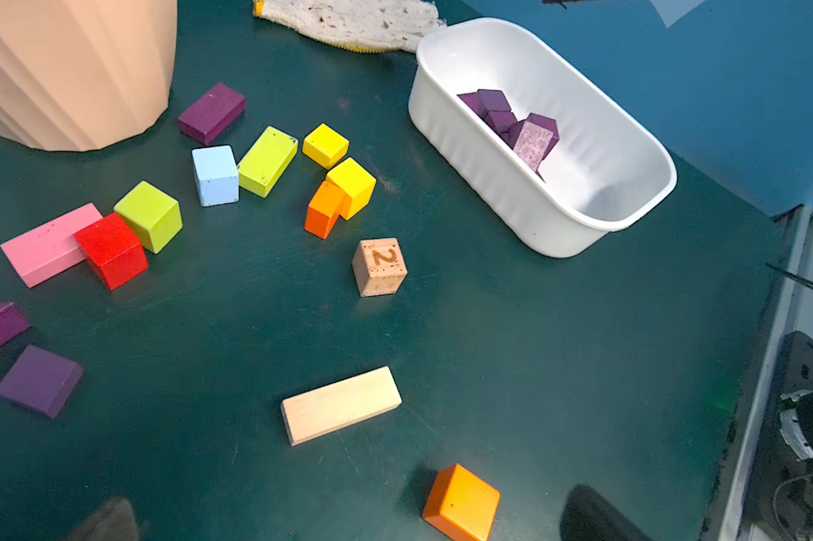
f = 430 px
**Which horizontal and vertical shift centers the end effector on the orange cube at (463,502) in centimeters?**
Right: 6.6 cm; down: 13.5 cm.

**Give the distance from the end effector fingertips to the purple cube at (37,385). Give it in centimeters.**
22.2 cm.

**Is the numbered wooden cube at (377,254) rightward of where the gripper currently is? Write 1 for yes and 0 for no.**
1

**From the fingertips, how far forward (along the gripper axis) is the numbered wooden cube at (377,254) in centimeters?**
21.6 cm.

**Does the TCP fall short of the orange cube at (463,502) after 5.1 cm along its heading? Write 1 for yes and 0 for no.**
1

